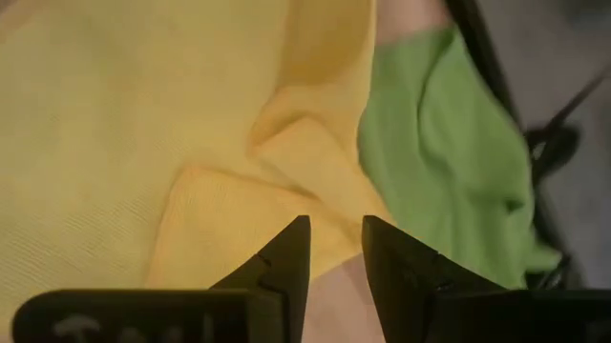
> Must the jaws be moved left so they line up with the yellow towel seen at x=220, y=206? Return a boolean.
true
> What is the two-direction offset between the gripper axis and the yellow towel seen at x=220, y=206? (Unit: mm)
left by 69 millimetres, down by 37 millimetres
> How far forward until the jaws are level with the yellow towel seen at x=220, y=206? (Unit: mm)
about 90 millimetres
